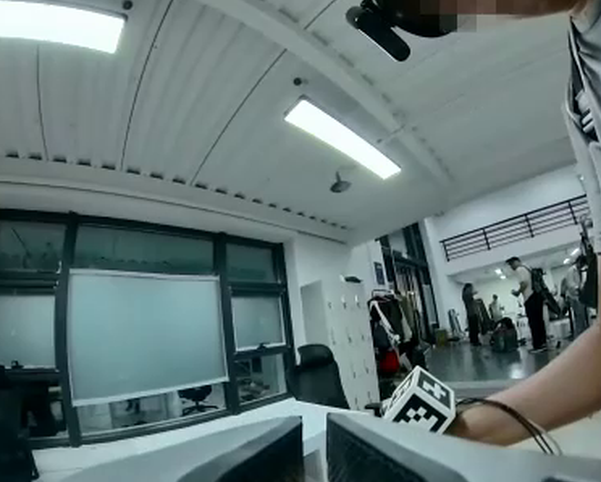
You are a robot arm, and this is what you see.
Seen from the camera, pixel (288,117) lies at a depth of 1.55 m.
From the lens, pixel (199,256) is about 2.99 m away.
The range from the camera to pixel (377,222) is 3.90 m.
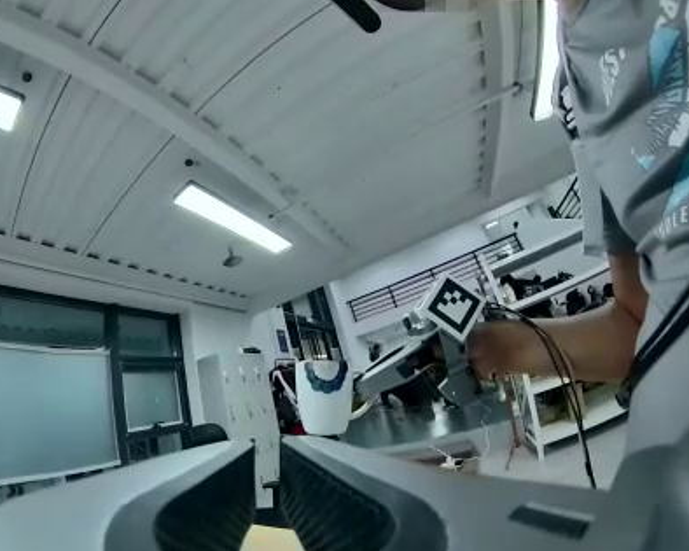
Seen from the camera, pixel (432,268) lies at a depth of 7.01 m.
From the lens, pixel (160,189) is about 1.72 m away.
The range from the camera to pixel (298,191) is 2.43 m.
